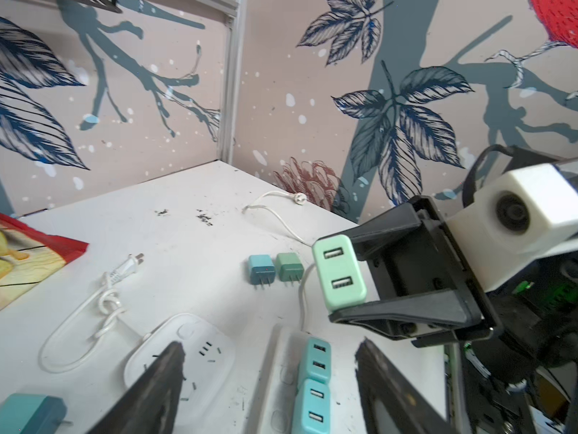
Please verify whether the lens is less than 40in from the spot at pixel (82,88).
Yes

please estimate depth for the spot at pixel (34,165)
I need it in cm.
About 42.2cm

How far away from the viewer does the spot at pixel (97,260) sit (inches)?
About 14.7in

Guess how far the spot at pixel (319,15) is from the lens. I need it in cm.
About 57.9cm

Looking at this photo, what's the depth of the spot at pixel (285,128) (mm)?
About 732mm

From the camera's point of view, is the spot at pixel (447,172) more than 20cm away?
Yes

